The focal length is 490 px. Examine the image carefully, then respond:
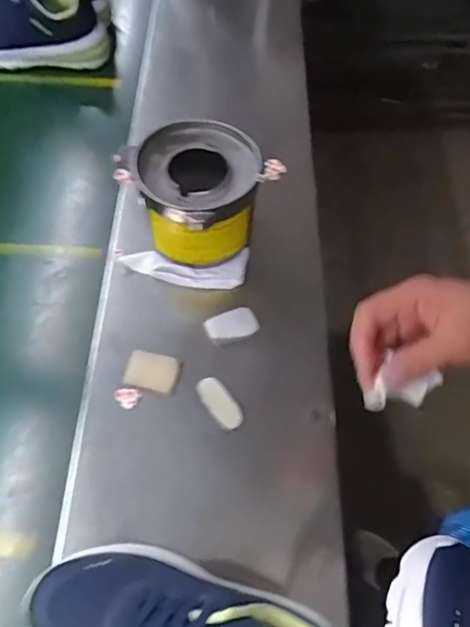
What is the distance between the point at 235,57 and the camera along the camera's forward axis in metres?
1.14

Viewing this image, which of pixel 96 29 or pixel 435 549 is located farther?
pixel 96 29

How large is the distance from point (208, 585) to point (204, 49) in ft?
3.58

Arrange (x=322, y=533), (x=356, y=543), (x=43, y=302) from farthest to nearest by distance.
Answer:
(x=356, y=543) > (x=43, y=302) > (x=322, y=533)

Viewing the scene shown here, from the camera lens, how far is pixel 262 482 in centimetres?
49.8

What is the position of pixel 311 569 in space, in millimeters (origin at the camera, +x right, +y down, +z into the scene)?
(70, 234, 449)

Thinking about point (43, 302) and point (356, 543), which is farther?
point (356, 543)

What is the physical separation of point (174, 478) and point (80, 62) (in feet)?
2.26

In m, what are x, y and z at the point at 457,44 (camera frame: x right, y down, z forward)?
(0.717, -0.867, 1.579)

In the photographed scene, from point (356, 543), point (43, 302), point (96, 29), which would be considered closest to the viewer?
point (43, 302)

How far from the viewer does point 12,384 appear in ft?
2.31

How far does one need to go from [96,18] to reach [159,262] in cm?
47.6

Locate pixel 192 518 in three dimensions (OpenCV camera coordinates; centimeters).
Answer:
(-4.1, 19.9, 47.6)

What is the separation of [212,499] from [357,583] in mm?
762

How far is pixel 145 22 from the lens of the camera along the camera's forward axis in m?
1.09

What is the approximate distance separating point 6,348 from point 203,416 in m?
0.34

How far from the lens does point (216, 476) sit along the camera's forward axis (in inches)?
19.63

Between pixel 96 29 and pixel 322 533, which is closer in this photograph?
pixel 322 533

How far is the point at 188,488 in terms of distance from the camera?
1.608 ft

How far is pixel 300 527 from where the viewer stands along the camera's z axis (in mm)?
472

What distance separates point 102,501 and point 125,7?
106.6 centimetres

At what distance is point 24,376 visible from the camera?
2.329ft

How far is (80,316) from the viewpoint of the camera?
69.8 cm
